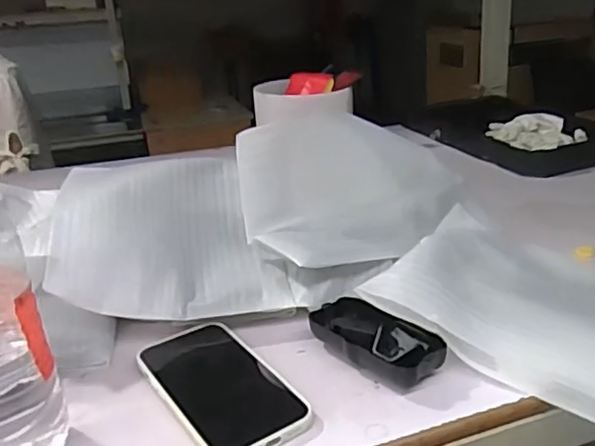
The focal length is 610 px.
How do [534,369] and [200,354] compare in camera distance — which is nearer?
[534,369]

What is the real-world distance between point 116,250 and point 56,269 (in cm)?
4.9

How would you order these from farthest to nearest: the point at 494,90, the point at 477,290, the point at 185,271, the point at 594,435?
the point at 494,90
the point at 185,271
the point at 477,290
the point at 594,435

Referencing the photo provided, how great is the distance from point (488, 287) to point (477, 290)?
13 millimetres

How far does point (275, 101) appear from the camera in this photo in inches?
38.96

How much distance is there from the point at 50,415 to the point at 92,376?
89 millimetres

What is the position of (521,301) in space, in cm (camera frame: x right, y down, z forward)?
(18.0, 6.3, 47.9)

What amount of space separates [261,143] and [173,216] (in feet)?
0.36

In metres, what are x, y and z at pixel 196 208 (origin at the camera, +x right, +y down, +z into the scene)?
(-0.097, -0.014, 0.614)

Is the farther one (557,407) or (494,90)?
(494,90)

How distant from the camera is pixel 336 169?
0.56m

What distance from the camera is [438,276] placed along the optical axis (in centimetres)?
48.8

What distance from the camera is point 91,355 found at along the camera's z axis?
1.656ft

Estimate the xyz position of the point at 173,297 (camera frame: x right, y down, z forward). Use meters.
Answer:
(-0.100, 0.061, 0.514)

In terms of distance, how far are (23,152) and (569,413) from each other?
5.243 feet

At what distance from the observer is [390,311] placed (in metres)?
0.47

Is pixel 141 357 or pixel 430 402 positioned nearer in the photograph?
pixel 430 402

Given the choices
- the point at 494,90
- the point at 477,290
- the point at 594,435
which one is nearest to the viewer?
the point at 594,435

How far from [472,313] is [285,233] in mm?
189

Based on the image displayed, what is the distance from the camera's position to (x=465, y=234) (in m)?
0.54

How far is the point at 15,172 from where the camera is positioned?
65.16 inches

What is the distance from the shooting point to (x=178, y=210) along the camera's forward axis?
1.965ft

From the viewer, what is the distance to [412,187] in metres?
0.58
